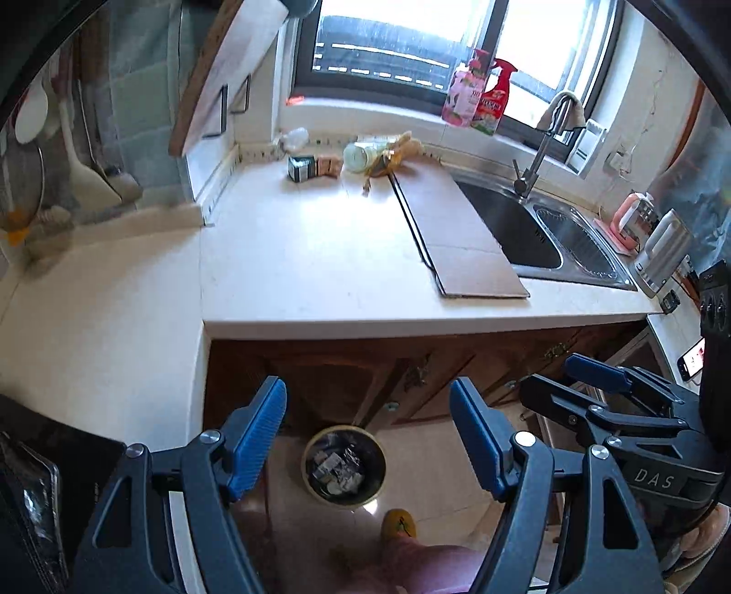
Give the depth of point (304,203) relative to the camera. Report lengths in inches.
The distance from the camera to point (304,203) is 18.2 in.

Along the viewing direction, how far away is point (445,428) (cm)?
The estimated depth of point (445,428) from the camera is 101.4 cm.

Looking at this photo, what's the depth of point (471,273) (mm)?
In this image, the depth of point (471,273) is roughly 405 mm.

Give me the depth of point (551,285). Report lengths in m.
In this image, the depth of point (551,285) is roughly 0.452 m.

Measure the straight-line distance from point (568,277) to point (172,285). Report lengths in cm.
The distance of point (568,277) from point (172,285) is about 71.1 cm.

